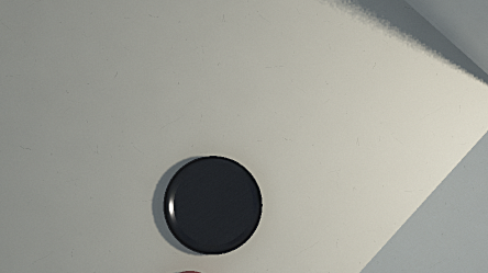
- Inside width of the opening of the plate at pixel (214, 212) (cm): 15.5
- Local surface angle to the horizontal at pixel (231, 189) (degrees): 0
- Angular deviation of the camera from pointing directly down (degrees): 7
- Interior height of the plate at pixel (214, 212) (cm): 1.4
